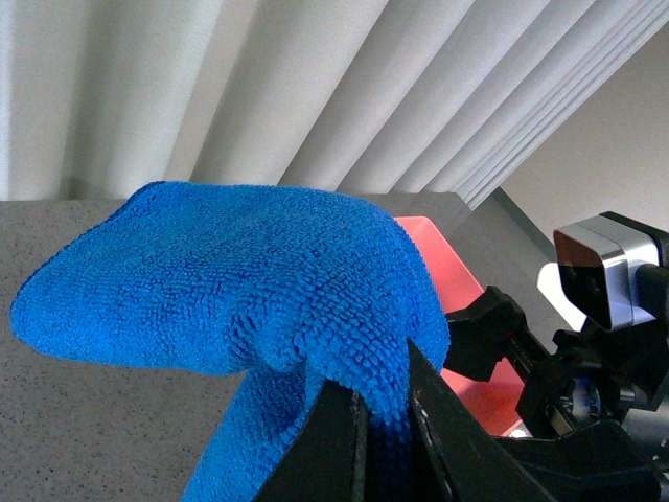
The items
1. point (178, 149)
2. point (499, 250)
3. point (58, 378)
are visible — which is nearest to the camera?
point (58, 378)

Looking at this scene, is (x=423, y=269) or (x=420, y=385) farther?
(x=423, y=269)

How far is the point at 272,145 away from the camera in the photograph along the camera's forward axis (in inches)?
24.15

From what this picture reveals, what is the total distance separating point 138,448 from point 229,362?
338 millimetres

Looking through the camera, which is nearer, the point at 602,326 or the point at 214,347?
the point at 214,347

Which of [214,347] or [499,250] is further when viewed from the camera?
[499,250]

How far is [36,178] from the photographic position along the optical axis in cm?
46.1

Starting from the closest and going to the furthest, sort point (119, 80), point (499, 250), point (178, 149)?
point (119, 80) → point (178, 149) → point (499, 250)

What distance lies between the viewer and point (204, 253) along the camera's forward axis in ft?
0.377

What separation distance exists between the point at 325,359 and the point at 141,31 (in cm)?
45.4

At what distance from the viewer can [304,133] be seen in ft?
2.030

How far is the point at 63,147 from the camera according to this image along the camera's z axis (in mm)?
469

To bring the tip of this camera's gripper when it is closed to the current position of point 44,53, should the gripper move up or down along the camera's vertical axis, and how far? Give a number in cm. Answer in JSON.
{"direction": "up", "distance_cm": 19.8}

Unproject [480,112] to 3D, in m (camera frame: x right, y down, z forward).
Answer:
(0.341, -0.340, 0.974)

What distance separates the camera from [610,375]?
0.205 m

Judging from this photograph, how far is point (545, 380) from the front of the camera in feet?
0.715

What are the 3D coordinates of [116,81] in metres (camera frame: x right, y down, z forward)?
(-0.237, -0.192, 0.451)

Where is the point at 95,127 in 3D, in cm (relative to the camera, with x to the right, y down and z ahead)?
(-28.2, -15.4, 48.9)

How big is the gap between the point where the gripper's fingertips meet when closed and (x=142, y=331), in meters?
0.058

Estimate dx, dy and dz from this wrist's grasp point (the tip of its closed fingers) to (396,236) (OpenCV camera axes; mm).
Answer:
(8, -27, 13)

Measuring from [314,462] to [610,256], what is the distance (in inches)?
7.44

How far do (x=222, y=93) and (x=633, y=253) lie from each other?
44.6 centimetres

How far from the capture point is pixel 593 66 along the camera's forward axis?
1145 millimetres

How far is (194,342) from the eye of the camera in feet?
0.327

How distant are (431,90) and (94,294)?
2.633 ft

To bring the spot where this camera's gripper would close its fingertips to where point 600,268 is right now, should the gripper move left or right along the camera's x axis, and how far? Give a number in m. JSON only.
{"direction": "right", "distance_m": 0.116}

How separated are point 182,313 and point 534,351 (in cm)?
21.7
